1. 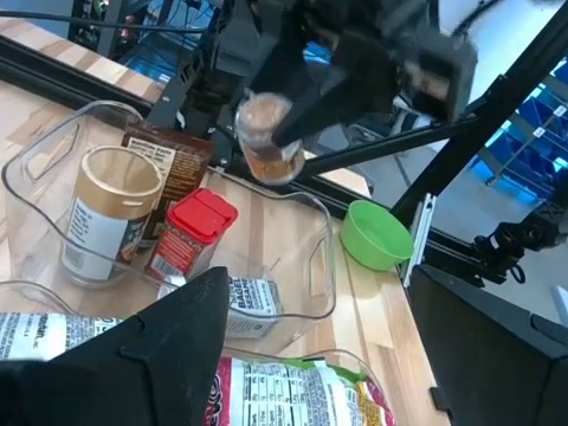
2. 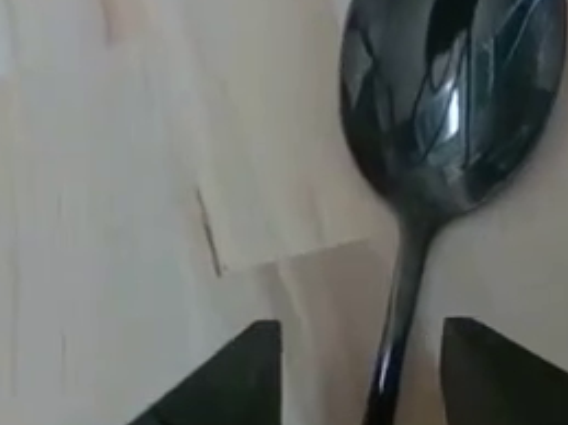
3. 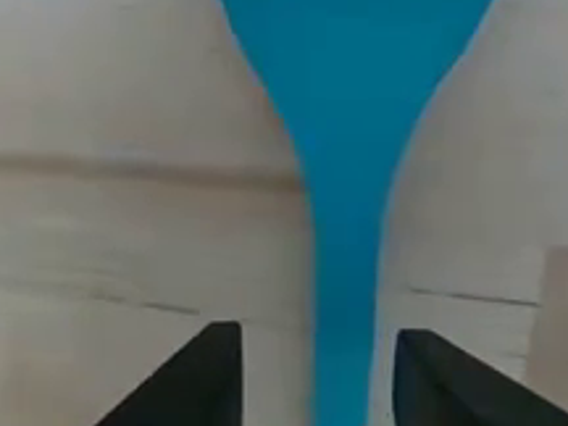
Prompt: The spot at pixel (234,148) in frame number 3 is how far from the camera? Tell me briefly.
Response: 4.8 inches.

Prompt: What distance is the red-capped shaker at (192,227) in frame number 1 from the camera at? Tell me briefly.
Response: I'd estimate 12.9 inches.

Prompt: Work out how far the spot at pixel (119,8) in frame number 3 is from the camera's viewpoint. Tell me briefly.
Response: The spot at pixel (119,8) in frame number 3 sits about 4.5 inches away.

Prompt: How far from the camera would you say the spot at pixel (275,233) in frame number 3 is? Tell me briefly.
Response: That's 4.9 inches.

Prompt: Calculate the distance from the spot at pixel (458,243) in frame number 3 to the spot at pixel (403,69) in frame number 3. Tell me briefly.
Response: It's about 1.1 inches.

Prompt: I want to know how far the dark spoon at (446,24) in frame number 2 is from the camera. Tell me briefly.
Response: Close to 5.3 inches.

